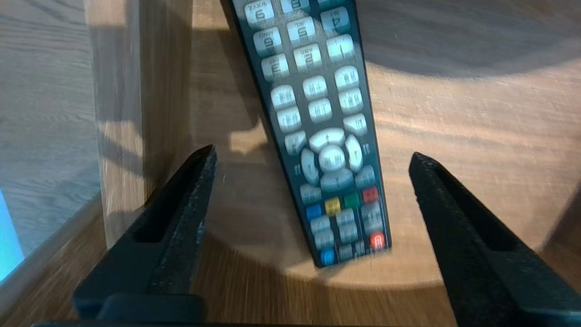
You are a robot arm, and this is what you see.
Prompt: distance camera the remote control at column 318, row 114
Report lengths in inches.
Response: 5.6 inches

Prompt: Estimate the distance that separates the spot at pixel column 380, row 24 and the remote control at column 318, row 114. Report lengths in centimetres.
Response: 5.4 centimetres

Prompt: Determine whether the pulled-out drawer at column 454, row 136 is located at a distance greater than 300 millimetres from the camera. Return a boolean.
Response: false

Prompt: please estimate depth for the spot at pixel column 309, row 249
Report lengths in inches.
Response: 6.9 inches

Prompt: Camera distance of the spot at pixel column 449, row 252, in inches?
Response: 3.5 inches

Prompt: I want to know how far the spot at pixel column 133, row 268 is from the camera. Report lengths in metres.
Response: 0.066 metres

